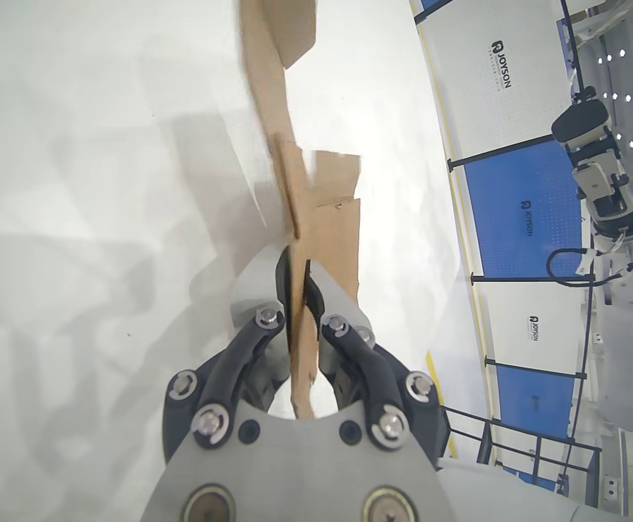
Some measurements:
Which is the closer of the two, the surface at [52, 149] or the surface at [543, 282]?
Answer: the surface at [52, 149]
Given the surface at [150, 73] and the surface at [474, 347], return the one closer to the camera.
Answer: the surface at [150, 73]
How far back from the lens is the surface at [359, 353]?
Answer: roughly 77 mm
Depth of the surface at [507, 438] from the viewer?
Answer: roughly 3255 mm
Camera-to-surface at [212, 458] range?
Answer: roughly 51 mm
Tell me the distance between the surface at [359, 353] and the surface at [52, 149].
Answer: roughly 143 mm
